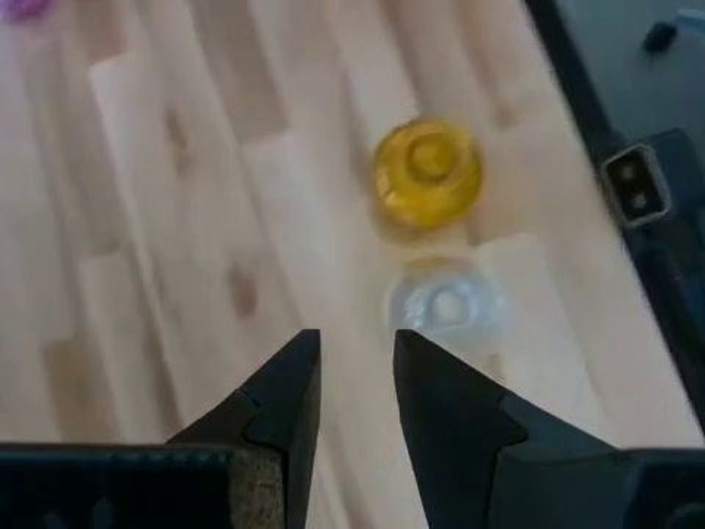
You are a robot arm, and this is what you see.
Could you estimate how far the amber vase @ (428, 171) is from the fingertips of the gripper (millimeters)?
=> 194 mm.
